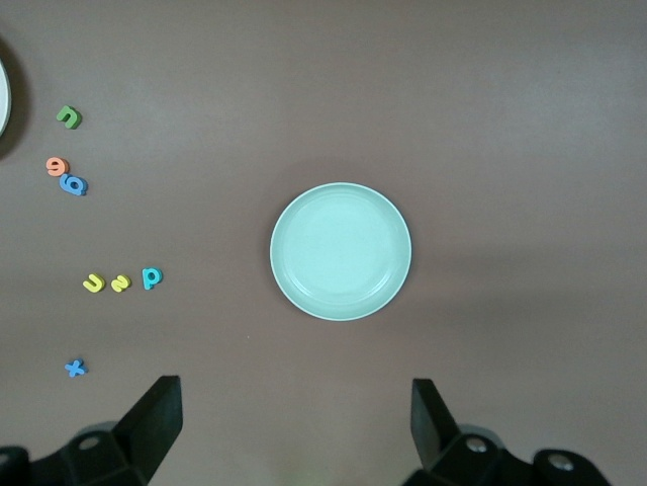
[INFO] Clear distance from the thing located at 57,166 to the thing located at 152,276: 17.0 cm
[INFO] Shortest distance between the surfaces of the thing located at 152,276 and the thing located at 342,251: 16.4 cm
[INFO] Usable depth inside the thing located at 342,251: 1.7 cm
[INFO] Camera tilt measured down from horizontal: 80°
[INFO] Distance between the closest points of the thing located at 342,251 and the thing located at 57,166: 30.0 cm
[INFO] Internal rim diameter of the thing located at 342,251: 18.8 cm
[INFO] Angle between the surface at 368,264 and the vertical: 89°
